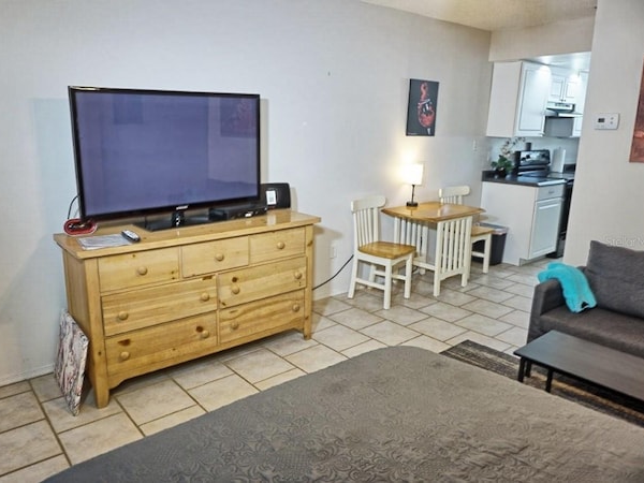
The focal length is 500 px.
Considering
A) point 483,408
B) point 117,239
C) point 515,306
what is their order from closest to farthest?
point 483,408 < point 117,239 < point 515,306

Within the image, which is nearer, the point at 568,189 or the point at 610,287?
the point at 610,287

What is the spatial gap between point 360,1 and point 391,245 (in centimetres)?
200

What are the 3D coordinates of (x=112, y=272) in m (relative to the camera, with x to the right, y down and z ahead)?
(-1.05, 0.15, 2.46)

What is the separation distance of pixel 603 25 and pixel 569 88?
8.60 feet

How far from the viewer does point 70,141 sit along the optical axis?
9.04 ft

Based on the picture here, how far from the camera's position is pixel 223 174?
3.14m

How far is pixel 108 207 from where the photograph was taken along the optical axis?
2.66 meters

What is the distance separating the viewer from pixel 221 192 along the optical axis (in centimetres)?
315

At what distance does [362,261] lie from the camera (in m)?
4.41

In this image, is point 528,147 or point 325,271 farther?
point 528,147

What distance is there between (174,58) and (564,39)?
3.61 meters

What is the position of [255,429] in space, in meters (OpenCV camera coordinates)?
(-0.20, 0.58, 1.52)

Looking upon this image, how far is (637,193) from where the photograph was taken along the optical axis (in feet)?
11.3

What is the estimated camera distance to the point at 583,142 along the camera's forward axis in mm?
3638

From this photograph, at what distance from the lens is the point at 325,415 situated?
5.29 ft

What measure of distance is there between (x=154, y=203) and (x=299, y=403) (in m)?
1.64

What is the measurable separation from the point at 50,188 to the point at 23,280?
0.54 meters

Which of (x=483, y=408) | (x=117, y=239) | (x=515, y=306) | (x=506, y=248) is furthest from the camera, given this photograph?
(x=506, y=248)

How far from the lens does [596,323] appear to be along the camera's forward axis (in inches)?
115

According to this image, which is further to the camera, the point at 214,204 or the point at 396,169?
the point at 396,169

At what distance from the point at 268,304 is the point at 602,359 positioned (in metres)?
1.89

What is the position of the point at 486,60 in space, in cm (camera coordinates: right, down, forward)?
(172, -189, 521)
